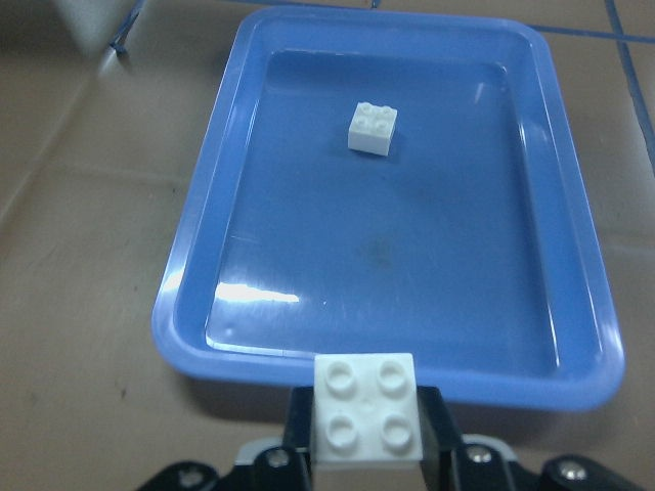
Q1. distance from camera to the surface at (488, 177)? (in cm)
A1. 36.5

Q2. Could you check if the surface at (136, 176) is closer to the camera than 20 cm? True or false?
A2. false

Q3. Please report the distance between the lens and the surface at (137, 198). (in cm)
A3. 35.2

Q4. Judging from the image, how far is the surface at (397, 417) from the surface at (488, 177)? (in cm)
A4. 26.6

